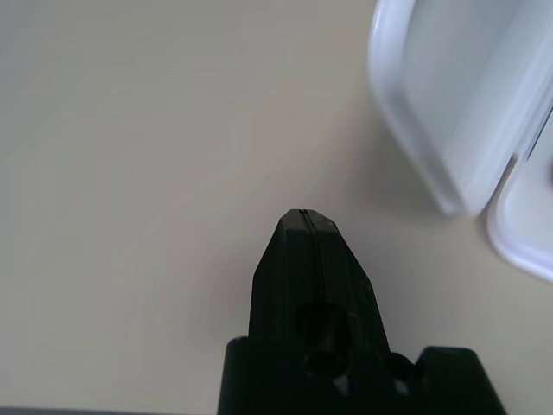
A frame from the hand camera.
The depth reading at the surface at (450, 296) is 121 millimeters.
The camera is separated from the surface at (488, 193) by 125 millimeters.
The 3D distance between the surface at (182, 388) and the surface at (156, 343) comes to 24 millimeters.
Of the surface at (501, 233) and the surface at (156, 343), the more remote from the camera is the surface at (156, 343).
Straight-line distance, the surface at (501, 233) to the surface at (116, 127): 224 millimeters.
